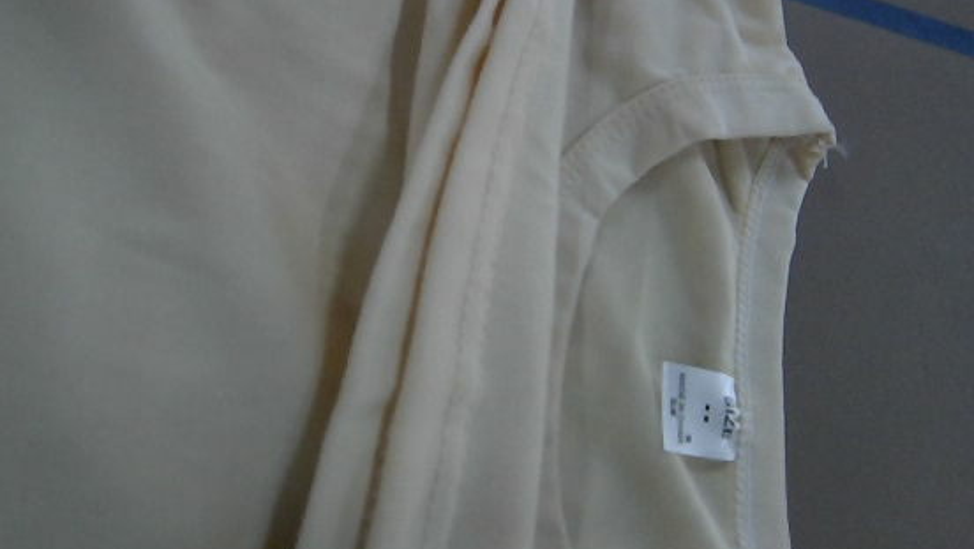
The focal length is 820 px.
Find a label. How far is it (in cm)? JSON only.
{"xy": [697, 396], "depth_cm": 19.6}
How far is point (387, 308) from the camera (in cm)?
16.8
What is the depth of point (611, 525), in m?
0.181
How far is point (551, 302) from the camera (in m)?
0.183
